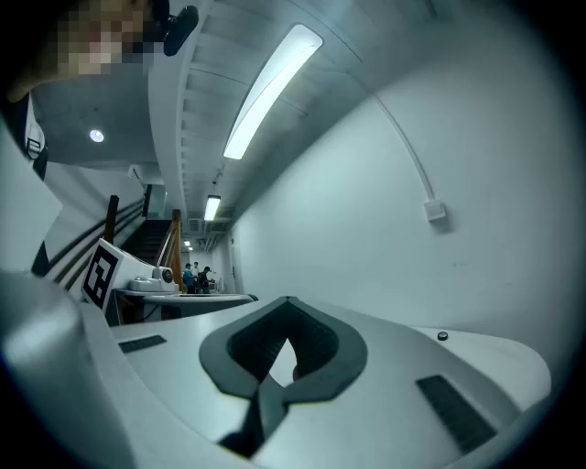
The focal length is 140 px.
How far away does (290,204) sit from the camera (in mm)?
1384

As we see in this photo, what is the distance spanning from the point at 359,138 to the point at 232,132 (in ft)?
3.073

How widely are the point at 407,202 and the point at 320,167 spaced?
715 millimetres

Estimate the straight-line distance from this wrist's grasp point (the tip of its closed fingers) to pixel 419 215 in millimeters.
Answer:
773

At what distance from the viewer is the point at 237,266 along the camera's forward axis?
9.802 ft

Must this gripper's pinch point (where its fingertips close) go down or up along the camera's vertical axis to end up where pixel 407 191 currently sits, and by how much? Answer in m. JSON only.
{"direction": "up", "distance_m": 0.255}

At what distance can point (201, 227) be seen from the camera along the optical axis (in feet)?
11.978

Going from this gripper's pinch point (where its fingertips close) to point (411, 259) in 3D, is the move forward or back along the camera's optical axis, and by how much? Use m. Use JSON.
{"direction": "forward", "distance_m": 0.455}

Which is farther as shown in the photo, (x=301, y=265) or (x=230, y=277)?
(x=230, y=277)

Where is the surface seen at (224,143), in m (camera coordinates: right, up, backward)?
(-0.796, 1.054, -1.403)

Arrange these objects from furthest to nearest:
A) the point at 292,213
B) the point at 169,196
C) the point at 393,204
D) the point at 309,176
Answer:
the point at 169,196
the point at 292,213
the point at 309,176
the point at 393,204

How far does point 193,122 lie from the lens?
1011 millimetres

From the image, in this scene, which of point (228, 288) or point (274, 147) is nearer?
point (274, 147)

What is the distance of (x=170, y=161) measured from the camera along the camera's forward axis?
1.165m

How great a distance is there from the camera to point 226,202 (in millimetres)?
2953

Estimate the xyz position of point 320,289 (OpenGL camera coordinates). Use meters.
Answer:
(0.231, -0.465, -1.057)

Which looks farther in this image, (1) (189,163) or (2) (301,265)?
(1) (189,163)

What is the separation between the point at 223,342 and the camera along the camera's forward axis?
0.172 ft

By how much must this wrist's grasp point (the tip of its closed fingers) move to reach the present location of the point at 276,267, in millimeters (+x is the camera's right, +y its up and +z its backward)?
(-161, -375, -1477)

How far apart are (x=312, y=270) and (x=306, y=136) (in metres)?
1.246

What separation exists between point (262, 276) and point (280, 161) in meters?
1.552

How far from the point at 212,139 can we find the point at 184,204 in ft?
5.226

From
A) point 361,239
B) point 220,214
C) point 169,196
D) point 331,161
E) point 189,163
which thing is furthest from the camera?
point 220,214

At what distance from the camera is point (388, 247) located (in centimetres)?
66.0

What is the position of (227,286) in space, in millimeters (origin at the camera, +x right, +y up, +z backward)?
(-2015, -1737, -3987)

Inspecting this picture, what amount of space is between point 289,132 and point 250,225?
1539 mm

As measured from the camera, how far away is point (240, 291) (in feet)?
9.354
